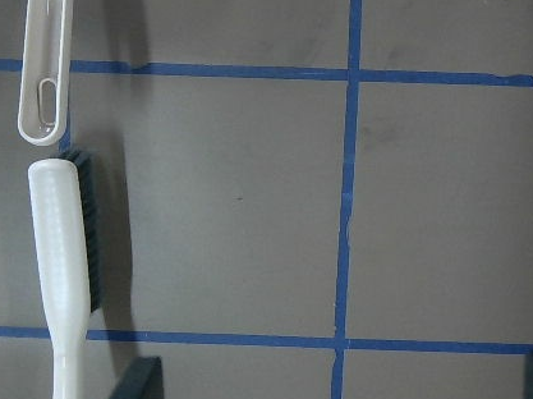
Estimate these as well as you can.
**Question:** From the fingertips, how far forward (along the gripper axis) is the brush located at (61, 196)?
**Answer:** approximately 11.9 inches

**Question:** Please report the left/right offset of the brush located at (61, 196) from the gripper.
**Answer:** 7.7 inches to the left

